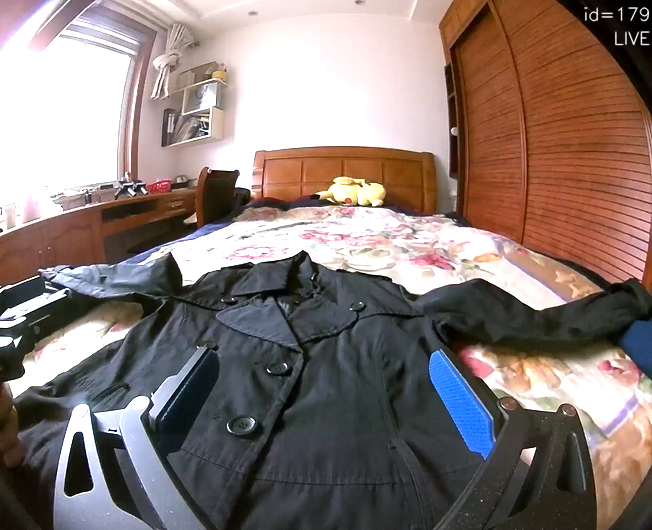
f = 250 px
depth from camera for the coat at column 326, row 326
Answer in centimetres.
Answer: roughly 33cm
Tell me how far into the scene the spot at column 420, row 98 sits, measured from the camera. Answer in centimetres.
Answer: roughly 155cm
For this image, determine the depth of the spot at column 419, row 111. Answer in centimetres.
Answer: roughly 159cm
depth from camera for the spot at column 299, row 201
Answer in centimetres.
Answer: roughly 160cm
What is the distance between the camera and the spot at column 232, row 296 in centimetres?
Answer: roughly 42cm
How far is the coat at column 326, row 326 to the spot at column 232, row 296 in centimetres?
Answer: roughly 18cm
